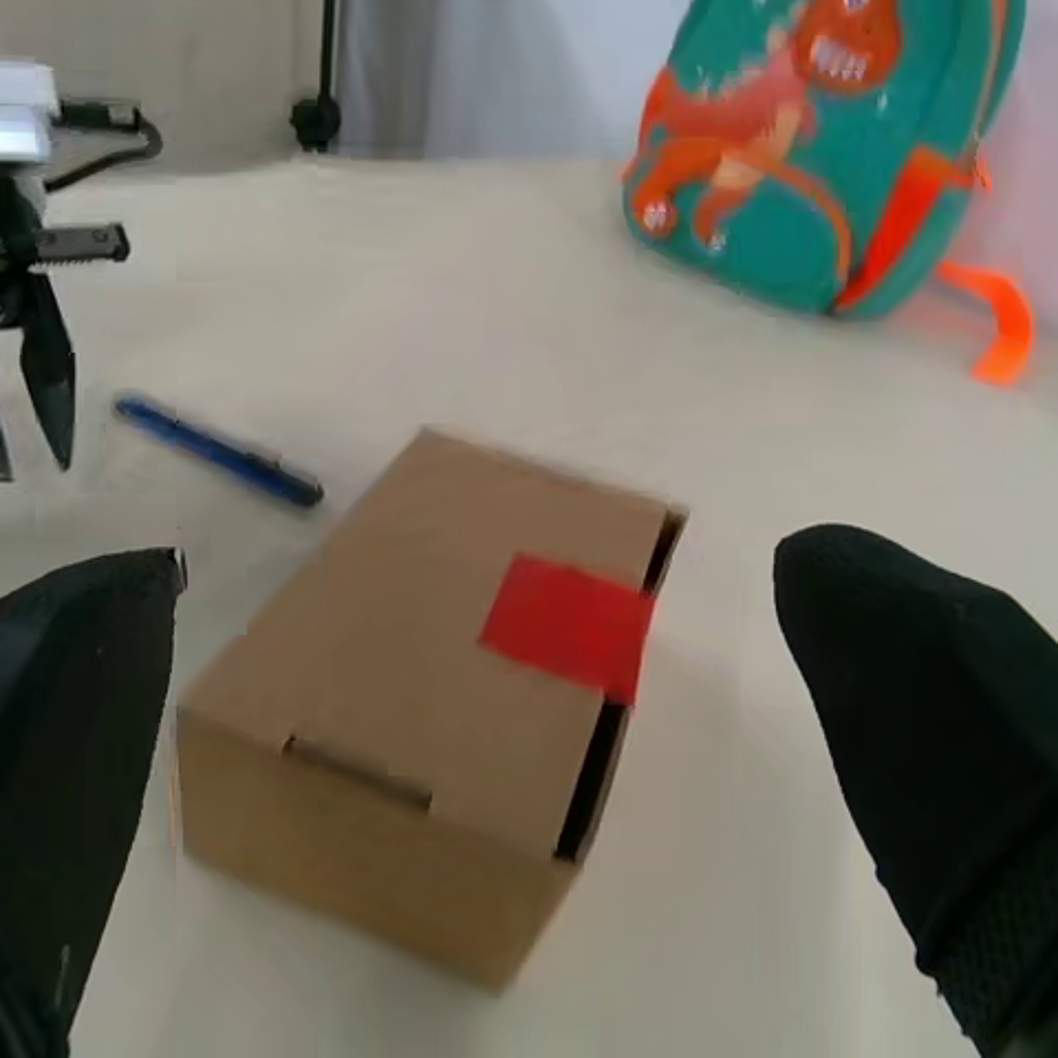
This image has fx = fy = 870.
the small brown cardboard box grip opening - 9.4 cm
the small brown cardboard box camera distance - 18.8 cm
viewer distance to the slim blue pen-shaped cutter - 37.4 cm
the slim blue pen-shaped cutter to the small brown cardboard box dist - 22.6 cm
